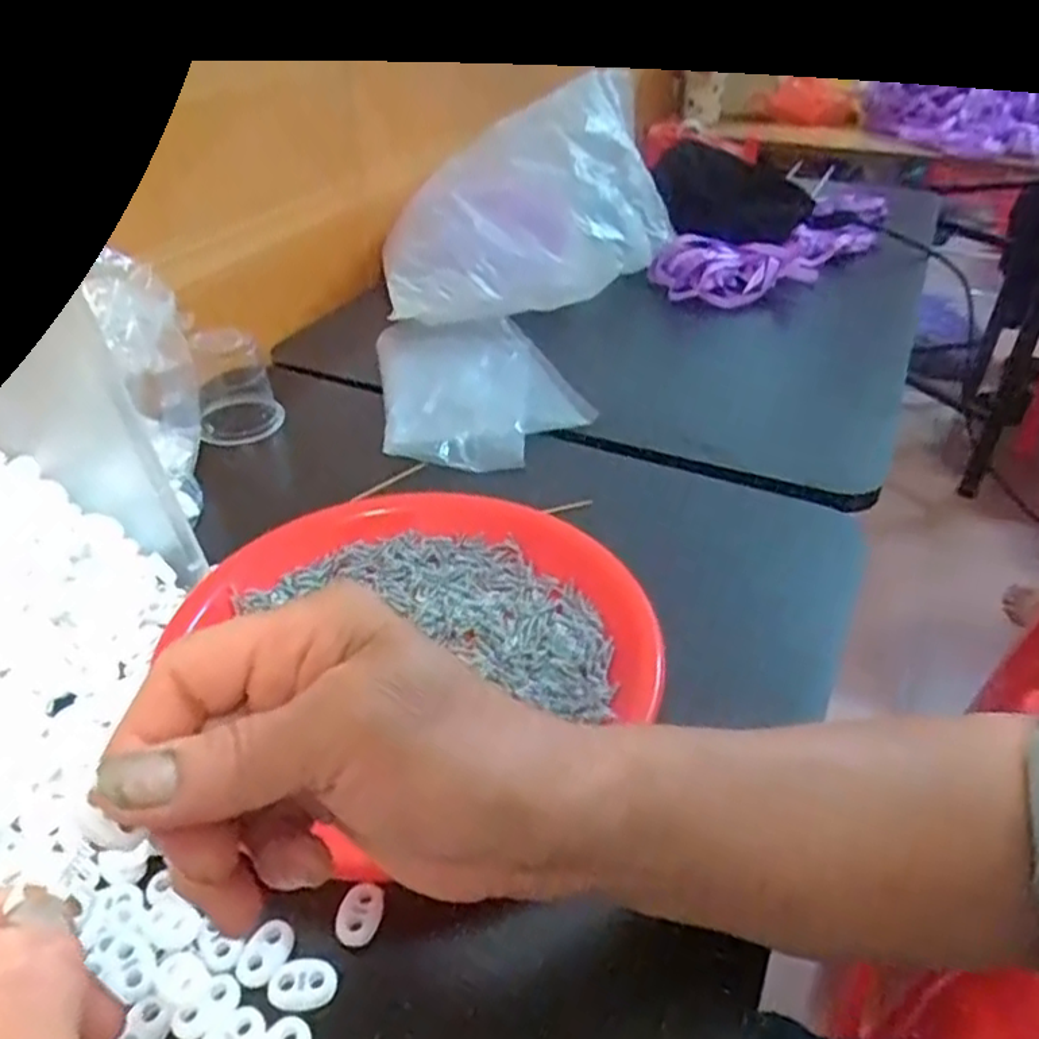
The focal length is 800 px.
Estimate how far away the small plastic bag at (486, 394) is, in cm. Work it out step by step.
Edge pixels: (384, 411), (597, 411)
Physical span ≈ 15.9 cm
Apparent span = 597 - 384 = 213 px
Depth = focal length · physical span / apparent span = 800 · 15.9 / 213 = 59.7 cm
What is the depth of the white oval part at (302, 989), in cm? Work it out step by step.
Edge pixels: (267, 986), (337, 986)
Physical span ≈ 2.4 cm
Apparent span = 337 - 267 = 70 px
Depth = focal length · physical span / apparent span = 800 · 2.4 / 70 = 27.4 cm
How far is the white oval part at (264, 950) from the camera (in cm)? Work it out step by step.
Edge pixels: (289, 925), (239, 983)
Physical span ≈ 2.7 cm
Apparent span = √((289 - 239)² + (983 - 925)²) = 77 px
Depth = focal length · physical span / apparent span = 800 · 2.7 / 77 = 28.1 cm
